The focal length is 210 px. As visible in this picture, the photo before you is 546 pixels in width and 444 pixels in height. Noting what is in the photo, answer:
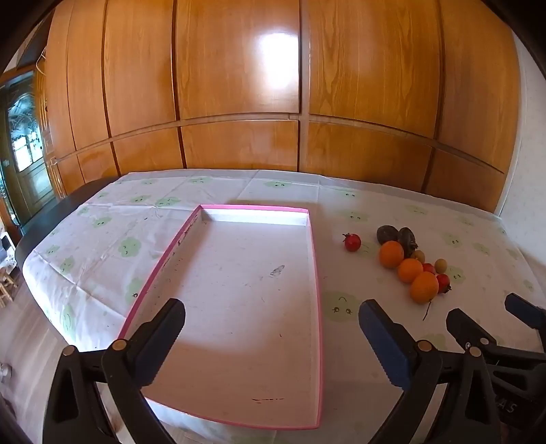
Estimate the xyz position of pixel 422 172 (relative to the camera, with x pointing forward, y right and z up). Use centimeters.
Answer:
(47.0, 43.9, 19.0)

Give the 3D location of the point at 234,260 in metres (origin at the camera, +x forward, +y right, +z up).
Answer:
(0.278, -0.049, -0.030)

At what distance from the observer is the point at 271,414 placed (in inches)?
5.08

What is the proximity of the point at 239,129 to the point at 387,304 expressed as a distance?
0.544m

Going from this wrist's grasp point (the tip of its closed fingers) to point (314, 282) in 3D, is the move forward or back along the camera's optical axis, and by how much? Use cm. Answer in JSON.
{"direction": "forward", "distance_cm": 9.3}

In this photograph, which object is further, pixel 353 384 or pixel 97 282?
pixel 97 282

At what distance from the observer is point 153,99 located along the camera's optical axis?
492 mm

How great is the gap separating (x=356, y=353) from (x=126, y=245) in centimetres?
38.4

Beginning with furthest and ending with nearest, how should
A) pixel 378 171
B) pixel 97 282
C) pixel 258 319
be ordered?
1. pixel 378 171
2. pixel 97 282
3. pixel 258 319

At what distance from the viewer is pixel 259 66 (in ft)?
1.328

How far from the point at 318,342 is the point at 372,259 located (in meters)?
0.178

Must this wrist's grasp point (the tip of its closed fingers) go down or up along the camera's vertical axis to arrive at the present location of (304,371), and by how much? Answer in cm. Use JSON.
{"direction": "down", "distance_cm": 8.7}

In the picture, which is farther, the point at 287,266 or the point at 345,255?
the point at 345,255

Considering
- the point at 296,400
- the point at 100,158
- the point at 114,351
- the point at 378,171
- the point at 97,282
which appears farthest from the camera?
the point at 100,158

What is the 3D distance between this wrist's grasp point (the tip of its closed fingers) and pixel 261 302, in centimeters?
10.3

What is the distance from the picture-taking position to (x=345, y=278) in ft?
0.851

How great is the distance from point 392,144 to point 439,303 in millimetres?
431

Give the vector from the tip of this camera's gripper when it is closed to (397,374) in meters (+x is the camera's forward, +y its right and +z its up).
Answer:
(-0.074, 0.048, -0.017)

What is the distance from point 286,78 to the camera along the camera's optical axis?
416 millimetres

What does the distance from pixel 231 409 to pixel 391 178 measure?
2.040 feet

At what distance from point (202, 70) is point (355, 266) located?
2.024 ft

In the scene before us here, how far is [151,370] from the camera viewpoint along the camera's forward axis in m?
0.059

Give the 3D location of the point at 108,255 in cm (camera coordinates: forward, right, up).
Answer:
(28.6, -28.8, -3.1)

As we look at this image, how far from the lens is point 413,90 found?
34.4 centimetres

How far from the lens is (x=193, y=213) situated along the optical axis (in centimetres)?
32.1

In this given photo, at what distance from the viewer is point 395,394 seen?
5.18 inches

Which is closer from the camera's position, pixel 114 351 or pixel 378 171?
pixel 114 351
